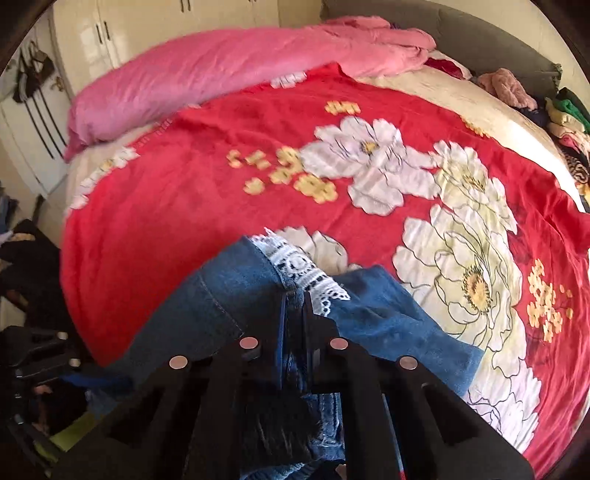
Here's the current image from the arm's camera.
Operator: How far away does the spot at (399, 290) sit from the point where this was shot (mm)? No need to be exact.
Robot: around 134 millimeters
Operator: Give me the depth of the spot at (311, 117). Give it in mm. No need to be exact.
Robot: around 278 millimeters
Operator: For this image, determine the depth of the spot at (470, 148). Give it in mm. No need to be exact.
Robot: around 237 millimeters
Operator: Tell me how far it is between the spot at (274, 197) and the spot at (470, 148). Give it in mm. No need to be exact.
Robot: around 297 millimeters
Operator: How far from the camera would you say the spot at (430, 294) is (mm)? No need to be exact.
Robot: around 146 millimeters
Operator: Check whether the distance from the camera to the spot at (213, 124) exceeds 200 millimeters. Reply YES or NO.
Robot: YES
